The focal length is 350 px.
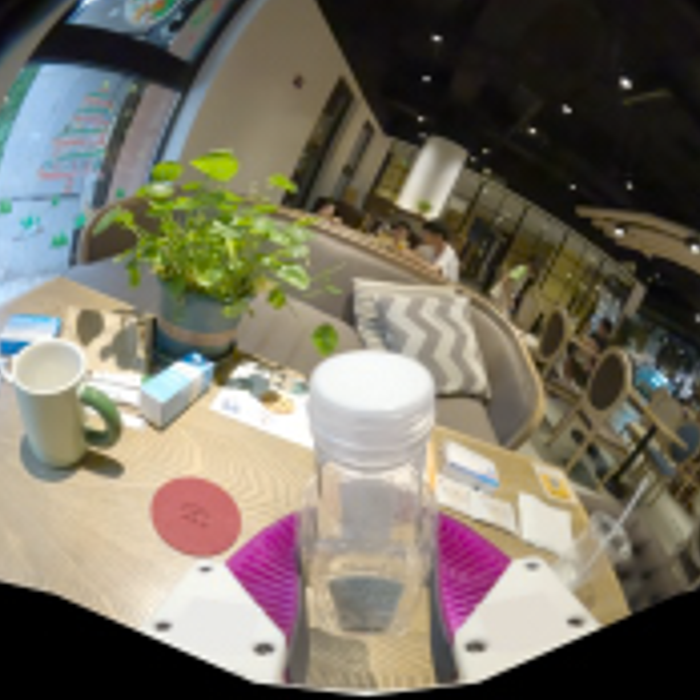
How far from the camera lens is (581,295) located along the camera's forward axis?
5.622 metres

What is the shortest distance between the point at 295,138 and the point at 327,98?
0.686 meters

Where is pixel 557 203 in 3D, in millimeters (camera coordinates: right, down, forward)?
(3539, -2646, 4953)

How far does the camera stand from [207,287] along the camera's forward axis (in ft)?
1.365

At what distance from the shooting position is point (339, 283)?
4.649ft

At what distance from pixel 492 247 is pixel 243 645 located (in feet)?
21.520

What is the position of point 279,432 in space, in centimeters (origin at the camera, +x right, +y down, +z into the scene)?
(-9.0, 10.3, 43.3)

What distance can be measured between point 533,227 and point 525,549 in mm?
6471

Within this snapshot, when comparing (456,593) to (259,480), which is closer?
(456,593)

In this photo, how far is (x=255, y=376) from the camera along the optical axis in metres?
0.520

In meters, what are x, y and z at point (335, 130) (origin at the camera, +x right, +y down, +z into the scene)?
(-0.216, -2.875, 3.944)

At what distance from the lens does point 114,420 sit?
25.4cm

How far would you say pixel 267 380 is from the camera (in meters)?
0.523

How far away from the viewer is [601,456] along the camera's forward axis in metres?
2.794

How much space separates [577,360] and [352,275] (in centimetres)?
351.5

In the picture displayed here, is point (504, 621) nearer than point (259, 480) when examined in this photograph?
Yes

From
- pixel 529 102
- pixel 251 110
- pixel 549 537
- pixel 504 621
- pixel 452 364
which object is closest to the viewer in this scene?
pixel 504 621

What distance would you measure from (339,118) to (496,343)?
12.790 feet

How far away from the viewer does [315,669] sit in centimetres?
18.5

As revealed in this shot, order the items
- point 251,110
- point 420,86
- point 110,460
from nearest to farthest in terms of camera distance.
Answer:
1. point 110,460
2. point 251,110
3. point 420,86

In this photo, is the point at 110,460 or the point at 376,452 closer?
the point at 376,452

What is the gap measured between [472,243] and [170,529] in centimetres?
638.3

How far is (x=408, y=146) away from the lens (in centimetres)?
544.2
